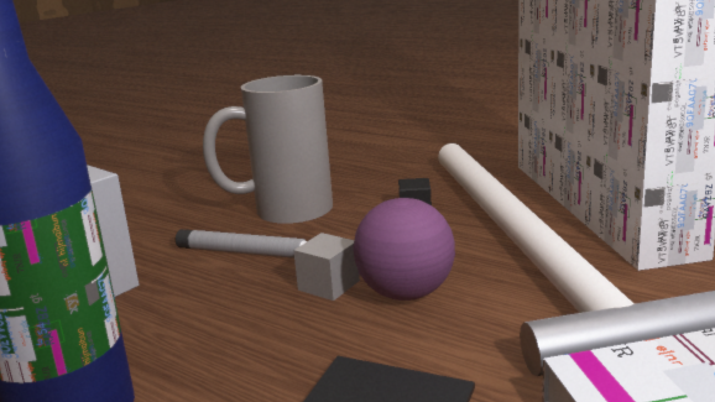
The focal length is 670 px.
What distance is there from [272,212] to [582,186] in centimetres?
24.4

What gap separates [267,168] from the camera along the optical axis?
539 mm

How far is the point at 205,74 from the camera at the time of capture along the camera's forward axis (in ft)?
3.960

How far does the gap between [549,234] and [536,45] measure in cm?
19.1

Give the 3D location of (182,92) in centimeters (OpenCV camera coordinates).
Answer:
(-28.1, -17.5, 107.7)

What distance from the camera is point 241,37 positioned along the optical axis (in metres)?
1.651

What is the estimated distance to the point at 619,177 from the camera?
1.460ft

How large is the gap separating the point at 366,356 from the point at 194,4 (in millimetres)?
2601

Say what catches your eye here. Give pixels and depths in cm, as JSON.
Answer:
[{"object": "bottle", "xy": [19, 210], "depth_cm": 28.0}, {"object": "mug", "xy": [280, 147], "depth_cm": 52.8}, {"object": "ball", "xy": [403, 249], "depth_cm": 39.0}]

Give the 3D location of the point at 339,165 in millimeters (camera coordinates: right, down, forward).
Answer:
(-18, -36, 681)

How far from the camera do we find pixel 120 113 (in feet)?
3.174

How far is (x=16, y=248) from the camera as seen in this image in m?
0.284

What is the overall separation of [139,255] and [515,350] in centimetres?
29.4

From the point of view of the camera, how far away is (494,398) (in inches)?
13.14

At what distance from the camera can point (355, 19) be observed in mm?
1858
